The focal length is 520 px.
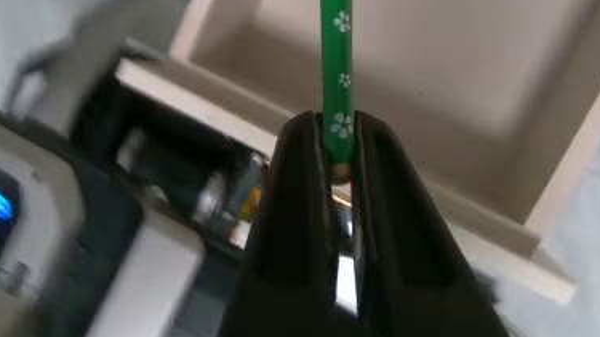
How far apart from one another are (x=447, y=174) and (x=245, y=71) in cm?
25.5

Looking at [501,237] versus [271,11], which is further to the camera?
[271,11]

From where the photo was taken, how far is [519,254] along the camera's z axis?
14.96 inches

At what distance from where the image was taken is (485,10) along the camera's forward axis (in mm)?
543

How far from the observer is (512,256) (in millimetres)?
375

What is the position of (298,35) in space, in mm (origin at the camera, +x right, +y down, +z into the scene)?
(-2, -151, 584)

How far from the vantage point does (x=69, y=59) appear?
77.2cm

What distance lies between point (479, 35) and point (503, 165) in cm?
14.2

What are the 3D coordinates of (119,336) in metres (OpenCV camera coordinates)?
(-0.111, 0.103, 0.326)

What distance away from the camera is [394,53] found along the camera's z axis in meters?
0.570

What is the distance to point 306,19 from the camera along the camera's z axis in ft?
1.901

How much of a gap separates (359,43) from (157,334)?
0.378m

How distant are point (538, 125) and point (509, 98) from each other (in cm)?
4.3

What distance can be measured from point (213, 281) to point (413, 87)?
13.51 inches

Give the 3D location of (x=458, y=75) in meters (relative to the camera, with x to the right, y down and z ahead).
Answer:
(0.171, -0.101, 0.560)

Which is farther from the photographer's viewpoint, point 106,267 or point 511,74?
point 511,74

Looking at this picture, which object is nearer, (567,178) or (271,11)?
(567,178)

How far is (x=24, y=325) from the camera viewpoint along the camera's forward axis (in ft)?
1.075

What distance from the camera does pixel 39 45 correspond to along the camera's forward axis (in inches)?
40.24

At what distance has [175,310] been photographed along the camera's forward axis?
0.322 meters

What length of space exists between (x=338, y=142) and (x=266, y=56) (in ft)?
1.583
